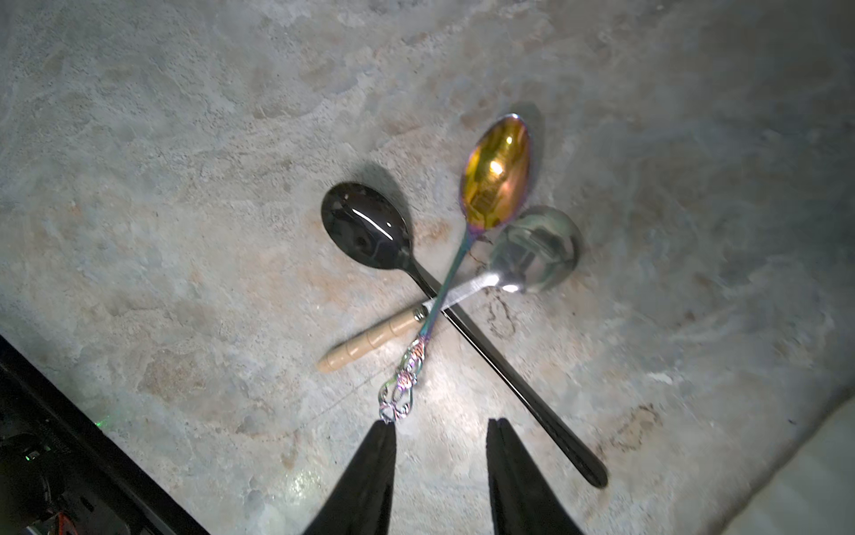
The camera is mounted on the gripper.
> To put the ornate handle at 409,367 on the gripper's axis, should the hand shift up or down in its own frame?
down
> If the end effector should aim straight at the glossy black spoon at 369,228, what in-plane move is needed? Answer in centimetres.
3.5 cm left, 3.1 cm up
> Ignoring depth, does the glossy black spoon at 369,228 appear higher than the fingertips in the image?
yes
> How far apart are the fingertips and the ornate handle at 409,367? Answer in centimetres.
8.8 cm
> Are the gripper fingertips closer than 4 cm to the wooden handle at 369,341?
no
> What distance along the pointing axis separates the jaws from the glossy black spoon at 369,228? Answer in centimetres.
9.1 cm
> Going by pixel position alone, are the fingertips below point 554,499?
no
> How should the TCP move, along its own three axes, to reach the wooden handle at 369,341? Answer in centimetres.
3.9 cm left, 3.0 cm down, 7.8 cm forward
